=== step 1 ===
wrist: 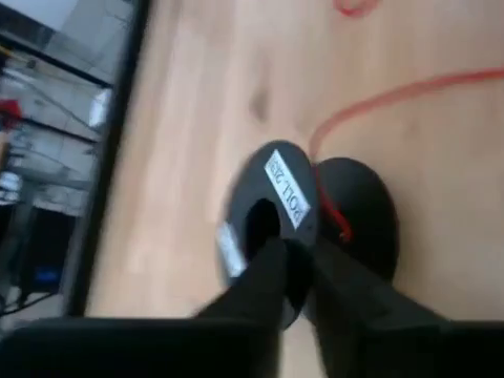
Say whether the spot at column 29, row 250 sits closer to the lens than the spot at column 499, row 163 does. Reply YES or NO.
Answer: NO.
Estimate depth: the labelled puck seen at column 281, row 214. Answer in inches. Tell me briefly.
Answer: 4.1 in, roughly.
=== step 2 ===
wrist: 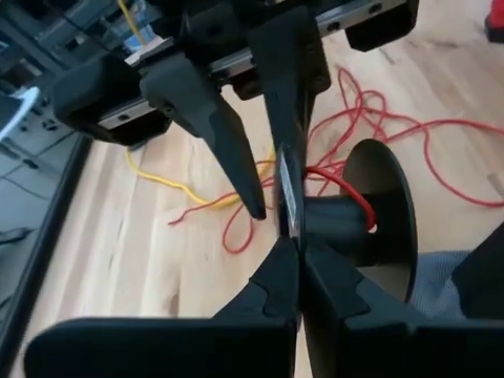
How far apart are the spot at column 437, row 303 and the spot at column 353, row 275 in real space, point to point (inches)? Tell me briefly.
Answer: approx 4.8 in
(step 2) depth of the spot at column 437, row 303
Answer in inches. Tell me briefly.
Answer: 6.5 in.
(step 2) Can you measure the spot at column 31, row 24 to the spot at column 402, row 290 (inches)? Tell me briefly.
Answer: Roughly 102.8 in in a straight line.
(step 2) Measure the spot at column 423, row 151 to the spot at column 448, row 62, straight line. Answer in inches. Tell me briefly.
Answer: approx 3.6 in
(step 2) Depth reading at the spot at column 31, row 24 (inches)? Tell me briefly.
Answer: Approximately 82.3 in.
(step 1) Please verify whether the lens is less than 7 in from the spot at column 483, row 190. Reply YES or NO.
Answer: YES.
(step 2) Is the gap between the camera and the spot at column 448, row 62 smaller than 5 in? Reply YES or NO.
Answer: NO.
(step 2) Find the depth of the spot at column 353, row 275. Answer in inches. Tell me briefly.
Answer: Maybe 2.9 in.
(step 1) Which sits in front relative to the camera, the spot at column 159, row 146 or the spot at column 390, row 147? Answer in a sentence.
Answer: It looks like the spot at column 390, row 147 is nearer.
